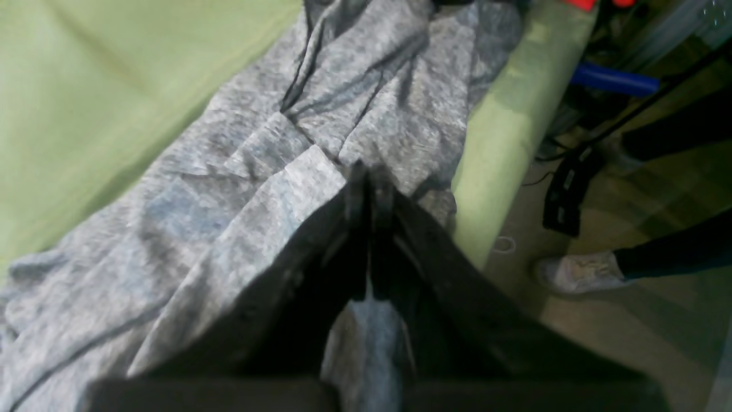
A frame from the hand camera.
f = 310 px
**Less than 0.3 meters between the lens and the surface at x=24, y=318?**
Yep.

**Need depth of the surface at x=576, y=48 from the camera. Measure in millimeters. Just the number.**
265

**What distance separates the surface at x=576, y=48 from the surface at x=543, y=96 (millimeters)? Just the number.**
69

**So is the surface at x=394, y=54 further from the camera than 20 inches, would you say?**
Nope.

